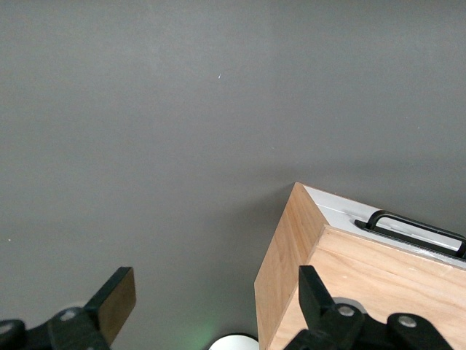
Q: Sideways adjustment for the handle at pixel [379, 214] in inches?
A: right 8.9 inches
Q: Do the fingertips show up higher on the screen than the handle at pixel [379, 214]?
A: no
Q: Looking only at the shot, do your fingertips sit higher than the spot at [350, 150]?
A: no
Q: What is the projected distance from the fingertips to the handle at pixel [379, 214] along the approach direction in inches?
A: 10.1 inches
